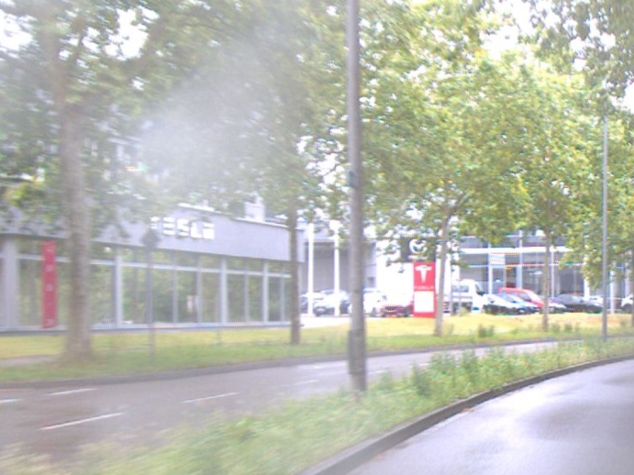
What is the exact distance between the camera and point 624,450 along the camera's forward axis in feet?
55.9

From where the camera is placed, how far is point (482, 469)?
14474mm

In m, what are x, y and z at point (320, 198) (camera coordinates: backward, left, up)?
(-53.42, -0.16, 1.32)

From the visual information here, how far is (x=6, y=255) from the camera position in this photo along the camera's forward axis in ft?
162

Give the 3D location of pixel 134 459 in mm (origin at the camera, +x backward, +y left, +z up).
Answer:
(-11734, 1401, -1644)

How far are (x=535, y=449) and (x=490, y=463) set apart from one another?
5.80ft

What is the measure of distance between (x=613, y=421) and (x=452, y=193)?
39969 millimetres

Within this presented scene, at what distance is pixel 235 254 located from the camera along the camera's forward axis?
6751 cm

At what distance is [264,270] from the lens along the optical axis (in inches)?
2780

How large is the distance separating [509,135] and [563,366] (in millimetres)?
23766

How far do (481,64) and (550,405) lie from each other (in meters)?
36.3

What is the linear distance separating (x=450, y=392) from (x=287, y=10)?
14.6 m

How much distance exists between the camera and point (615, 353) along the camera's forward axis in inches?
1910

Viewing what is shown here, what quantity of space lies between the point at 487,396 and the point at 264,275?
147 feet

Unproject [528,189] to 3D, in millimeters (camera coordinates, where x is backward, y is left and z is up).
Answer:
(-73714, -10537, 2346)

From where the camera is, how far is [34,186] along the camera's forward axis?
42.1m

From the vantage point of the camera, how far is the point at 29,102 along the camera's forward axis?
130 feet

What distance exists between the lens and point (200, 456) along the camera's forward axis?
12020 mm
